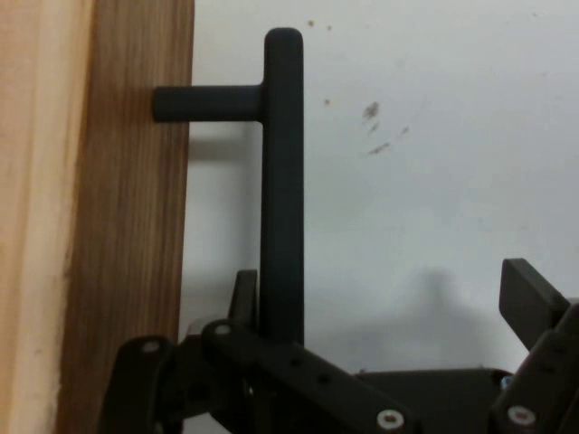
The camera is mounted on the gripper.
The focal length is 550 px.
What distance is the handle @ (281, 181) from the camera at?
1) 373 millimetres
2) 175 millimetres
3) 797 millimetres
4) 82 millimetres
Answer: 2
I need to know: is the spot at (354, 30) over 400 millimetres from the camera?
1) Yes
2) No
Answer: 2
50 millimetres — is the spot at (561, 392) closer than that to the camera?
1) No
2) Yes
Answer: 1
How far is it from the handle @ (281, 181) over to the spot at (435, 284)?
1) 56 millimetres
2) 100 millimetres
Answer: 2
